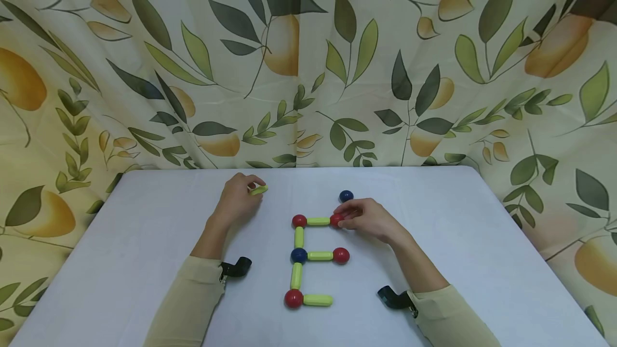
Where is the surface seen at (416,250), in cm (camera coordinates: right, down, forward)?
(19.7, 14.1, 38.5)

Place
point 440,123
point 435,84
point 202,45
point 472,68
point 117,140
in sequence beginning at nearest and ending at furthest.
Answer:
1. point 202,45
2. point 472,68
3. point 435,84
4. point 440,123
5. point 117,140

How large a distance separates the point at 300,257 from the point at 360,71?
16.63 inches

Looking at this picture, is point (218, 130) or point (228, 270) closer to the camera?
point (228, 270)

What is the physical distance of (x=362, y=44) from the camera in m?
0.412

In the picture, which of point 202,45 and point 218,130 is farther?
point 218,130

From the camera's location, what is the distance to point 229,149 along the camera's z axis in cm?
59.6

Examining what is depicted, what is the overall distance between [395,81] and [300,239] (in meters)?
0.406

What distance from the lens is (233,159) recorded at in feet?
2.086

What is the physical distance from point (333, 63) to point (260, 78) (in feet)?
0.472

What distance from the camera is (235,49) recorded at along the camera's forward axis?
401mm

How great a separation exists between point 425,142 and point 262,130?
0.410m

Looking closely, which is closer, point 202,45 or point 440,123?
point 202,45

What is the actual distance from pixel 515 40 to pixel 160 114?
2.268 feet

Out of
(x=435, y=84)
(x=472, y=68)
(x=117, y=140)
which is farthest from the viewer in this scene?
(x=117, y=140)

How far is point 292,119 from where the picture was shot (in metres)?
0.549

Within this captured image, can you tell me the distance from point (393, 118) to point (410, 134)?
9.3cm

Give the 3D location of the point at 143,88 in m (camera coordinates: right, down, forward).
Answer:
(-0.318, -0.195, 0.475)

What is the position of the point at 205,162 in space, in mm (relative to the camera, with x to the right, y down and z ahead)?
(-260, -34, 644)

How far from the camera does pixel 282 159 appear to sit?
648 millimetres

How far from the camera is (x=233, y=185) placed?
1.638ft

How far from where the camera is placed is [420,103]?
514mm

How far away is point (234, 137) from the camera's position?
566 millimetres
